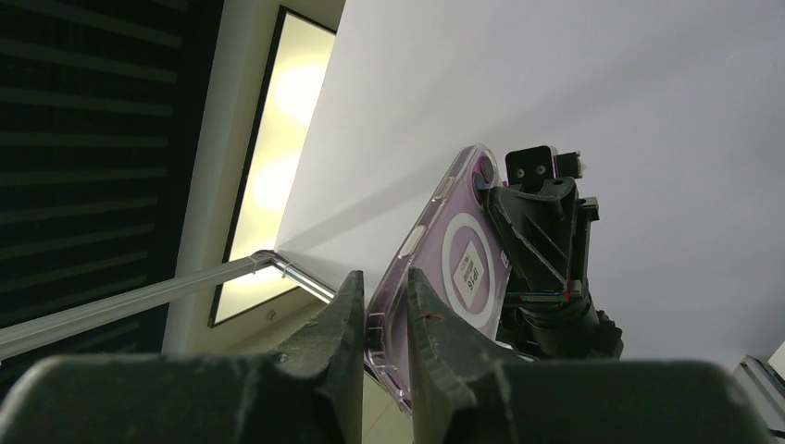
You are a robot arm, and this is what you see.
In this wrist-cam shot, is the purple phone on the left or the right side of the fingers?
right
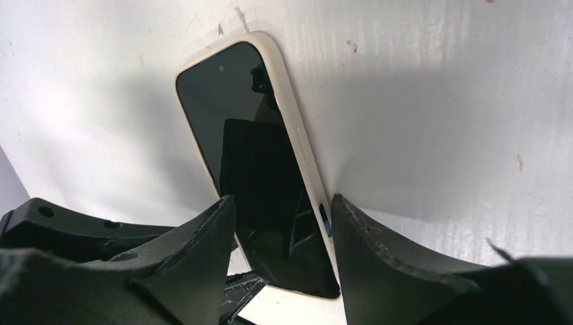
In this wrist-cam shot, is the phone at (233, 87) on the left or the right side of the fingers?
left
